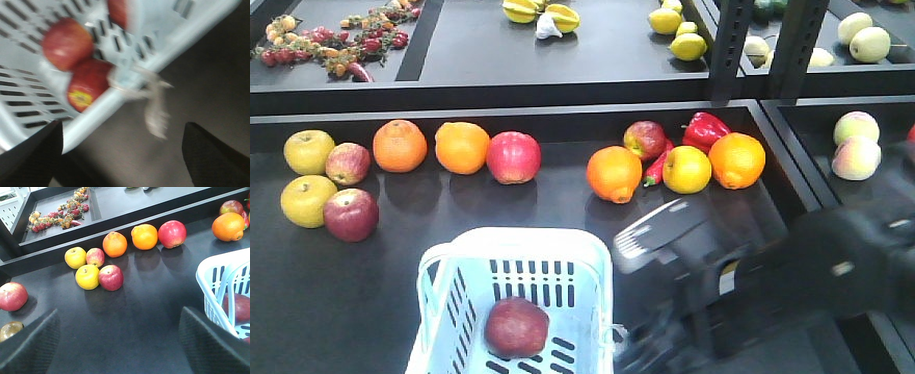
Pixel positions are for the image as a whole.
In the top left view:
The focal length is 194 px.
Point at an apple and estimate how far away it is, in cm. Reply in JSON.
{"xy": [88, 84], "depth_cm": 25.8}
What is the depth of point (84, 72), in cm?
26.6
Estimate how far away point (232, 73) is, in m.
0.302
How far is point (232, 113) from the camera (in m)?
0.293
